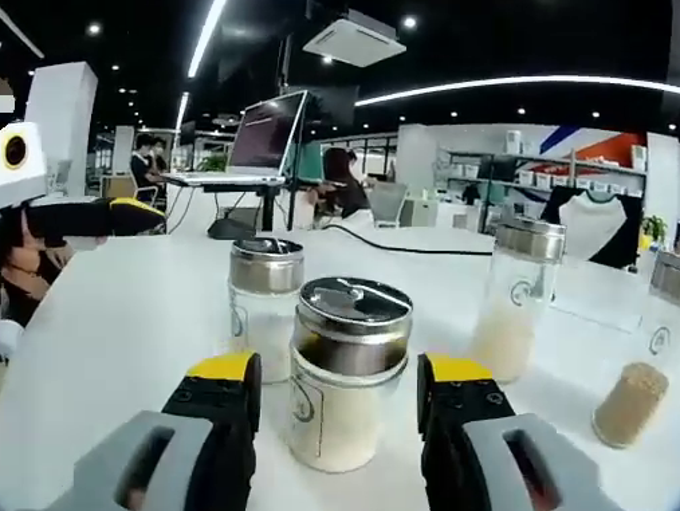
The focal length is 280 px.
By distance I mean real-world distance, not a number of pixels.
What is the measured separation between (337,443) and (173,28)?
440.7cm

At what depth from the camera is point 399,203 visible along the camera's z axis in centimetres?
237.6

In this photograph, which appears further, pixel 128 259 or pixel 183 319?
pixel 128 259

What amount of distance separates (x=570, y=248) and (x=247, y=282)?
3.571 ft

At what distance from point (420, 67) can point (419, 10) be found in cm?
142.6

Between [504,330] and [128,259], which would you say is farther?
[128,259]

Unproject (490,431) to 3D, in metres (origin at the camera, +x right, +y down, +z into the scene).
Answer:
(0.035, 0.043, 0.051)

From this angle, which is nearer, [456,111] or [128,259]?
[128,259]

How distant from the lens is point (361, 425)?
0.315ft

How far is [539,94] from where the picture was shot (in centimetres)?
321.9

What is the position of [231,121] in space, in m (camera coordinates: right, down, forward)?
(-2.406, -2.902, 5.389)

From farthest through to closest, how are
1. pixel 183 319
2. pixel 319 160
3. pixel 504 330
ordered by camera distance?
pixel 319 160
pixel 183 319
pixel 504 330

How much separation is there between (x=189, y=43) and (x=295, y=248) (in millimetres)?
4578

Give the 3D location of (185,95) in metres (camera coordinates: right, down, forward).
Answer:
(-3.307, -3.306, 4.651)

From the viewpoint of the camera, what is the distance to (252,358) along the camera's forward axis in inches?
4.08

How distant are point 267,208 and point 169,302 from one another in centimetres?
62.6

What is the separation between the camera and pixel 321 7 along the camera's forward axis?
217.9 centimetres

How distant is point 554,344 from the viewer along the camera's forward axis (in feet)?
0.72

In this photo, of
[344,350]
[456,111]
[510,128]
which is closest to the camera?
[344,350]

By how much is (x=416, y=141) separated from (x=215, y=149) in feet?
14.85

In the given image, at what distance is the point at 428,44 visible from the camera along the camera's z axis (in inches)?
112.75

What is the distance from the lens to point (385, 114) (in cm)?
518.2

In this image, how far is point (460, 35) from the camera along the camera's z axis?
245.0 centimetres
